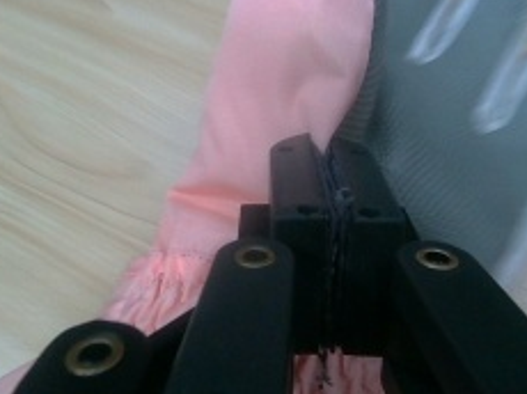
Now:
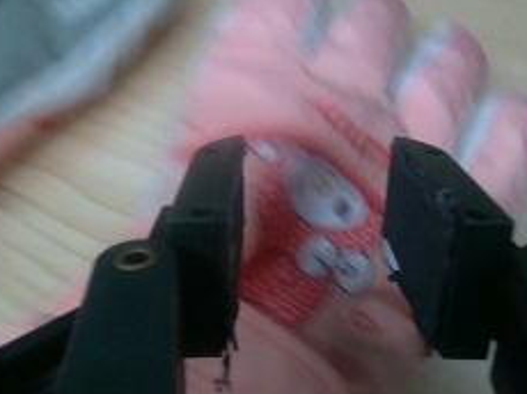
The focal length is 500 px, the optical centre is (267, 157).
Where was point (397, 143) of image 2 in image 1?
on the gripper
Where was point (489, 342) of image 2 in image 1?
on the gripper
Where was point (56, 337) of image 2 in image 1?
on the gripper
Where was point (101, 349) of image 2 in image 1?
on the gripper
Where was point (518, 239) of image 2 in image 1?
on the gripper
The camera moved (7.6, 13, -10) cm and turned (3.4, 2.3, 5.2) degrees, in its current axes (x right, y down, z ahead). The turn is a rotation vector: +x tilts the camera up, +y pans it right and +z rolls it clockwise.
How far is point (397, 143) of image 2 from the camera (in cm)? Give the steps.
In image 1: it moves with the camera, so can't triangulate
Depth ≈ 9.8 cm
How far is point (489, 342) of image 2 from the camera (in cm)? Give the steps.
In image 1: it moves with the camera, so can't triangulate
Depth ≈ 7.6 cm
